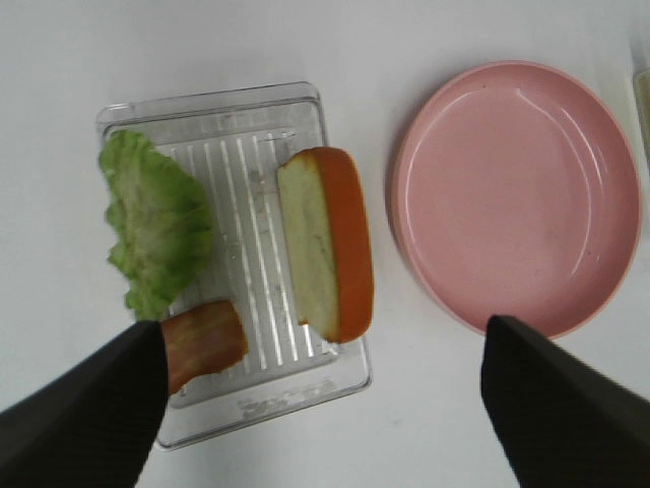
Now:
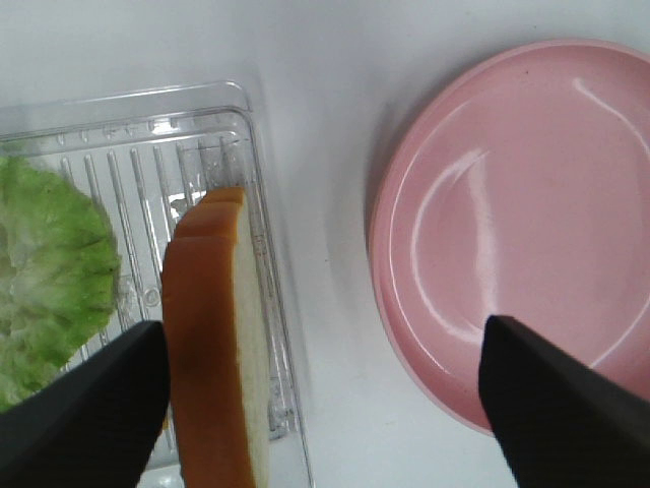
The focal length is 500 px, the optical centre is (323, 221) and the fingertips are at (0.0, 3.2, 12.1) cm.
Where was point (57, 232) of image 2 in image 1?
[170, 199]
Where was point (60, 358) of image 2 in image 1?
[168, 298]
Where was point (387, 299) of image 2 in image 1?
[411, 246]
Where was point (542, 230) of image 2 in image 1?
[504, 195]
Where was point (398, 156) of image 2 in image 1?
[406, 145]
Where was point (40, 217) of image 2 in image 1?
[159, 187]
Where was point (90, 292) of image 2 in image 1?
[192, 245]
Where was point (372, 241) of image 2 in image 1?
[392, 210]
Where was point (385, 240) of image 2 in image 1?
[403, 204]
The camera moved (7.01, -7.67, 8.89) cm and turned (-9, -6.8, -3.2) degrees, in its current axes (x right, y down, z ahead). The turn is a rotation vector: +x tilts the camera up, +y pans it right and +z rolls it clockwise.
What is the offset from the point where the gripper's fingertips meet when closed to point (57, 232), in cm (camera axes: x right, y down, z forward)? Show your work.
Match in image 1: (170, 199)
Lens distortion: small
Without the rotation = (170, 199) rotated by (9, 6.8, 3.2) degrees = (234, 114)
Parallax in x = 234 − 57 = 177 px
Pixels from centre = 234 − 323 = -89 px
Depth = (focal length × move right − pixels from centre × move ahead) ÷ parallax = (500 × 7.01 − (-89) × 8.89) ÷ 177 = (3505 − (-791.21)) ÷ 177 = 4296.21 ÷ 177 = 24.3 cm
Right of the camera ≈ -12.8 cm
Down from the camera ≈ 0.5 cm
Offset = (right, down, depth) − fingertips = (-12.8, 0.5, 24.3) − (0.0, 3.2, 12.1) = (-12.8, -2.7, 12.2) cm
Between the fingers? no
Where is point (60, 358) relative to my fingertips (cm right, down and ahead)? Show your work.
Match in image 1: (168, 298)
Lens distortion: small
Without the rotation = (168, 298) rotated by (9, 6.8, 3.2) degrees = (231, 211)
Parallax in x = 231 − 60 = 171 px
Pixels from centre = 231 − 323 = -92 px
Depth = (focal length × move right − pixels from centre × move ahead) ÷ parallax = (500 × 7.01 − (-92) × 8.89) ÷ 171 = (3505 − (-817.88)) ÷ 171 = 4322.88 ÷ 171 = 25.3 cm
Right of the camera ≈ -13.1 cm
Down from the camera ≈ 6.8 cm
Offset = (right, down, depth) − fingertips = (-13.1, 6.8, 25.3) − (0.0, 3.2, 12.1) = (-13.1, 3.6, 13.2) cm
Between the fingers? no
